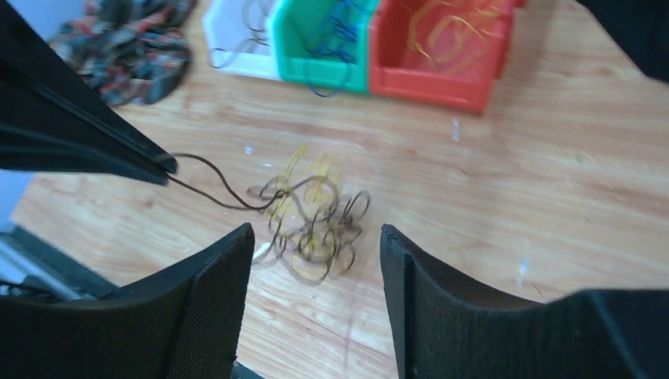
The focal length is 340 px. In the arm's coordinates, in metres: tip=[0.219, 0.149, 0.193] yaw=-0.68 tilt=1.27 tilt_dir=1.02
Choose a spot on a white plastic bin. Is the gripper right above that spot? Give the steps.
White plastic bin: at (230, 15)
Spot straight below the gripper: (402, 278)
Gap right in the image ≈ -0.195 m
Gap up in the image ≈ 0.349 m
Image right, in the arm's axes = (cos(yaw), sin(yaw)) = (cos(-0.68), sin(-0.68)) = (0.778, -0.629)
Image up, in the arm's axes = (-sin(yaw), cos(yaw)) = (0.629, 0.778)
Move = gap right × image right + gap up × image up = -0.195 × (0.778, -0.629) + 0.349 × (0.629, 0.778) = (0.068, 0.394) m
Target = tip + move = (0.219, 0.149) + (0.068, 0.394) = (0.287, 0.543) m
Distance to move = √(0.068² + 0.394²) = 0.400 m
Lined up (within 0.02 m)? 0.400 ≥ 0.02, so no
